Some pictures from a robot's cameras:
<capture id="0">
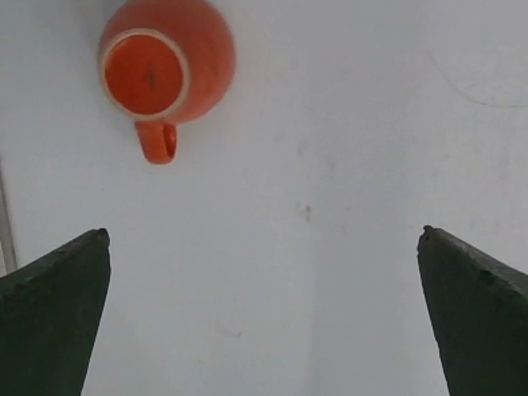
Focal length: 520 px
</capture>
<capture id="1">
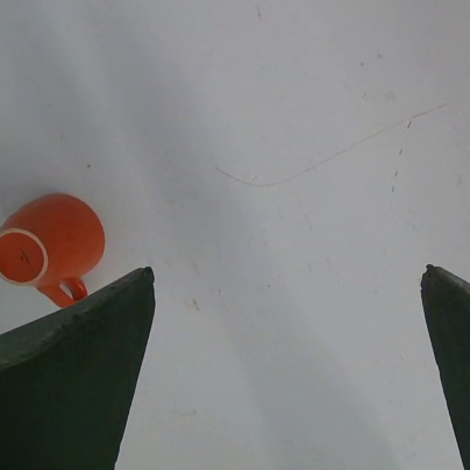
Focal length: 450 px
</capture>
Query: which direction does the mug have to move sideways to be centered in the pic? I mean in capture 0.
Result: right
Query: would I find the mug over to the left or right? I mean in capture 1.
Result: left
